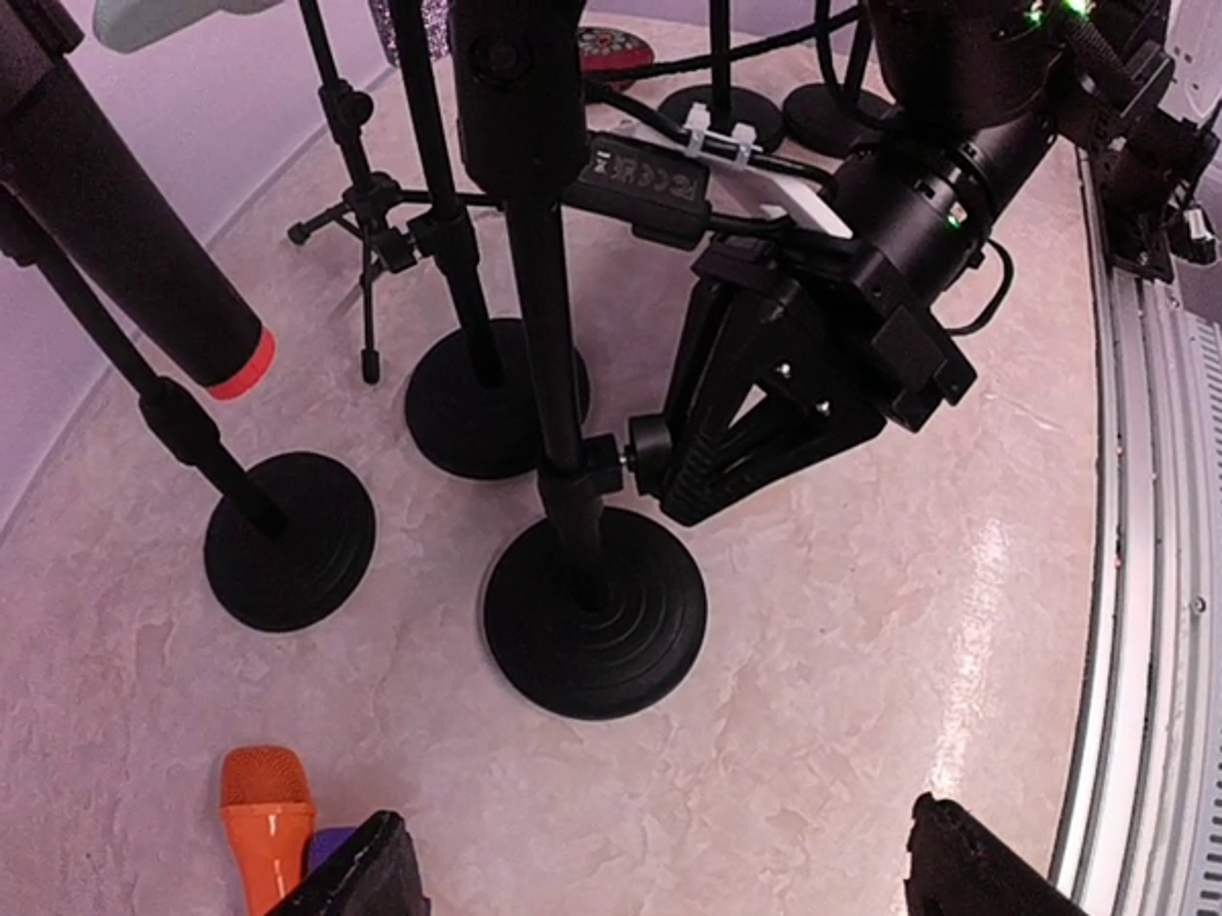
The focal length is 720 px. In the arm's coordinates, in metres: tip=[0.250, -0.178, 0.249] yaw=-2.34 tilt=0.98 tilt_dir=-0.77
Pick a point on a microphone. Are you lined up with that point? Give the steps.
Microphone: pixel (70, 168)
Going straight down, the gripper lands at: (666, 860)
Error right in the image ≈ -0.157 m
Error up in the image ≈ 0.145 m
Image right, in the arm's axes = (cos(yaw), sin(yaw)) = (cos(-2.34), sin(-2.34)) = (-0.696, -0.718)
Image up, in the arm's axes = (-sin(yaw), cos(yaw)) = (0.718, -0.696)
Move = error right × image right + error up × image up = -0.157 × (-0.696, -0.718) + 0.145 × (0.718, -0.696) = (0.213, 0.012) m
New position = tip + move = (0.250, -0.178) + (0.213, 0.012) = (0.463, -0.166) m
Length of the move = √(0.213² + 0.012²) = 0.213 m
Lined up (within 0.02 m)? 0.213 ≥ 0.02, so no
